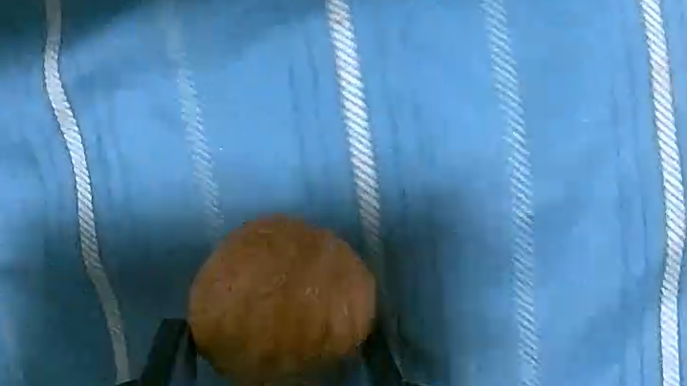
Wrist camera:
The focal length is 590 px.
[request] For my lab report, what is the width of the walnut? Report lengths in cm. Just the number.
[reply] 3.4
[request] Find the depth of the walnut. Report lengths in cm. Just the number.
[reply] 10.3
